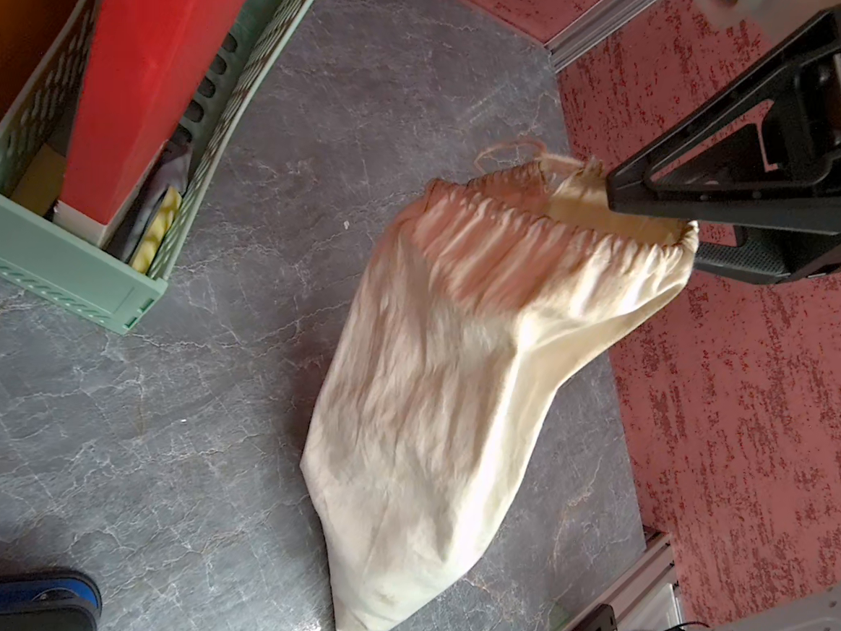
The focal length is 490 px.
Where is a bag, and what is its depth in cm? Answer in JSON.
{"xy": [509, 279], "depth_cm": 20.2}
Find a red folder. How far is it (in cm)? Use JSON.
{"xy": [171, 1], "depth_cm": 11.9}
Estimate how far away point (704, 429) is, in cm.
70.7
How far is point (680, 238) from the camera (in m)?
0.191
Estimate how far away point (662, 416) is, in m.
0.747
